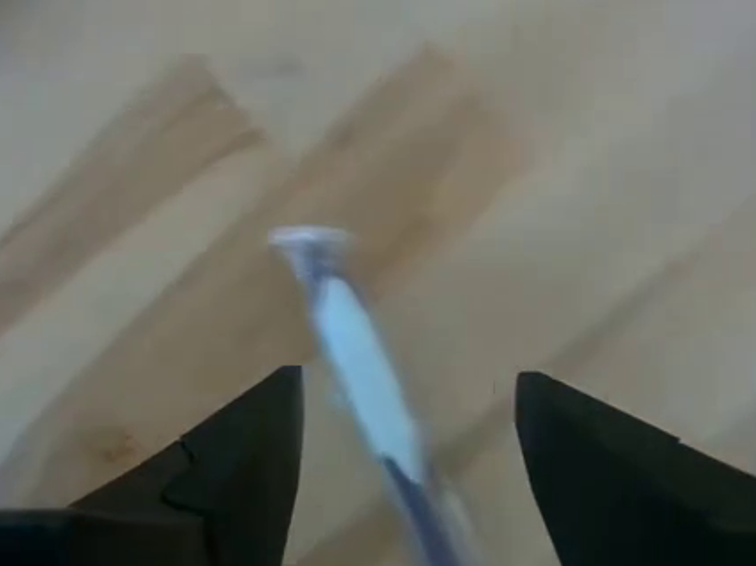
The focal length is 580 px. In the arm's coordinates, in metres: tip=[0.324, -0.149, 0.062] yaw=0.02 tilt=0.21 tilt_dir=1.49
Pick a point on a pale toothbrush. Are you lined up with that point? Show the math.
Pale toothbrush: at (362, 368)
Where the gripper would land: (391, 335)
Gap right in the image ≈ -0.008 m
Gap up in the image ≈ -0.009 m
Image right, in the arm's axes = (cos(yaw), sin(yaw)) = (cos(0.02), sin(0.02)) = (1.000, 0.020)
Image up, in the arm's axes = (-sin(yaw), cos(yaw)) = (-0.020, 1.000)
Move = gap right × image right + gap up × image up = -0.008 × (1.000, 0.020) + (-0.009) × (-0.020, 1.000) = (-0.008, -0.009) m
Target = tip + move = (0.324, -0.149) + (-0.008, -0.009) = (0.316, -0.158) m
Length of the move = √((-0.008)² + (-0.009)²) = 0.012 m
Lined up (within 0.02 m)? 0.012 < 0.02, so yes
